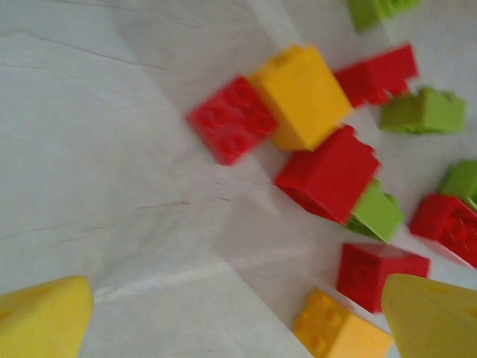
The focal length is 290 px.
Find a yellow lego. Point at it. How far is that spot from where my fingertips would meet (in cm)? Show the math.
Where the fingertips would meet: pixel (236, 290), depth ≈ 9.3 cm
Yellow lego: pixel (295, 85), depth ≈ 13.1 cm
Forward = object depth - fingertip depth = 13.1 - 9.3 = 3.8 cm
Right of the fingertips ≈ 2.7 cm
Down from the fingertips ≈ -7.8 cm
Distance = √(forward² + right² + down²) = √(3.8² + 2.7² + (-7.8)²) = 9.1 cm
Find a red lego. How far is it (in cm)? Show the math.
Position in the image: (232, 122)
Opposite edges: (213, 95), (252, 147)
Apparent span = √((252 - 213)² + (147 - 95)²) = 65 px
Actual span ≈ 2.9 cm
Distance from the camera = focal length · actual span / apparent span = 290 · 2.9 / 65 = 12.9 cm
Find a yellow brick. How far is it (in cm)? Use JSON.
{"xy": [326, 328], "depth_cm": 15.8}
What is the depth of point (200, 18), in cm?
14.6
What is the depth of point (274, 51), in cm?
16.0
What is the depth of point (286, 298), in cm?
17.6
